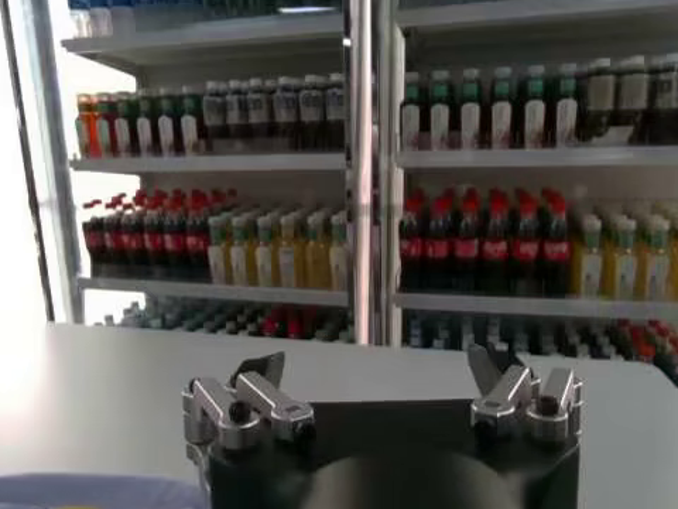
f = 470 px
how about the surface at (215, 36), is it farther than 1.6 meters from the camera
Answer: no
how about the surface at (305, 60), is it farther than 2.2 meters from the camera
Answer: no
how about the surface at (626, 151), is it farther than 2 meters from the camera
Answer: no
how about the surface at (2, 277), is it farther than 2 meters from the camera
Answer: yes
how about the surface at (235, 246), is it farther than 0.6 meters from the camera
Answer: yes
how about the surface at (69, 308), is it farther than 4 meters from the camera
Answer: no
